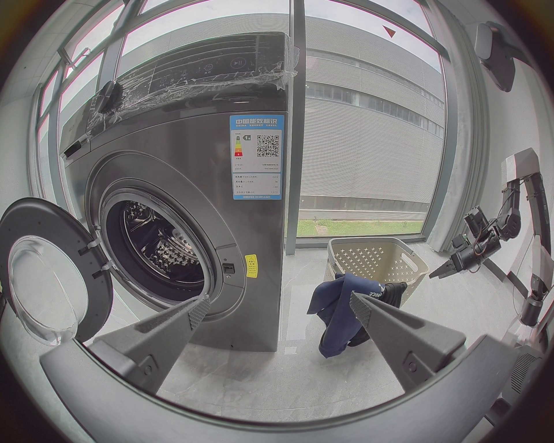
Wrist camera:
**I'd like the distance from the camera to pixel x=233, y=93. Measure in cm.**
~14.2 cm.

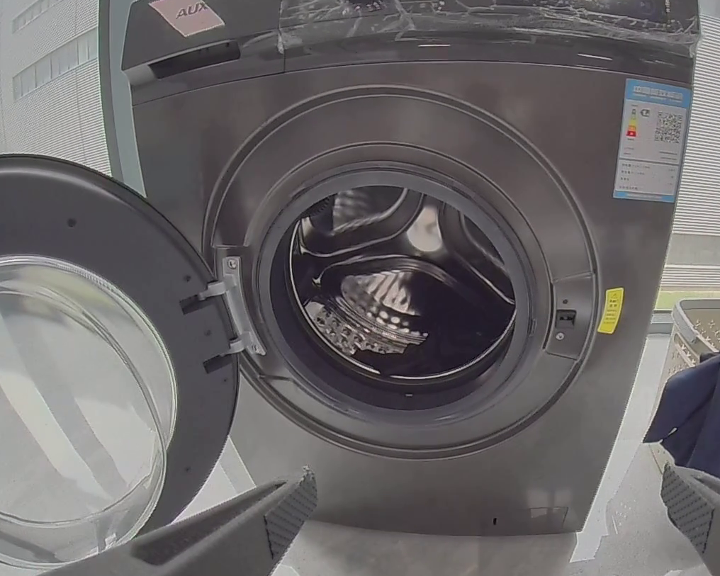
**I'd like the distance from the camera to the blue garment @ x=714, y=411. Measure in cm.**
~35.7 cm.

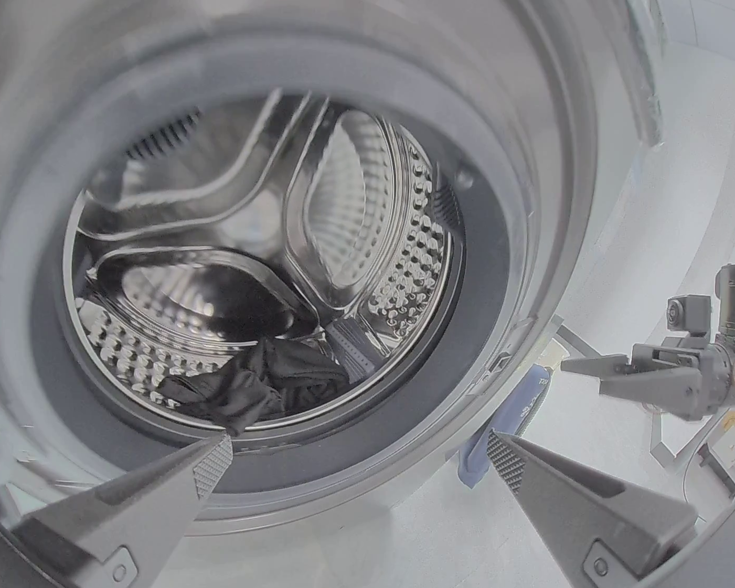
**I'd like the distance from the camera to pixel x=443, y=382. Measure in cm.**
~24.9 cm.

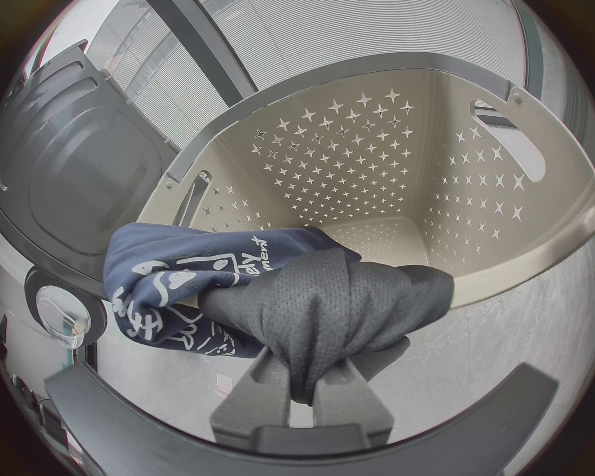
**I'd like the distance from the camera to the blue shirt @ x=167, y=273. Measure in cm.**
~7.2 cm.

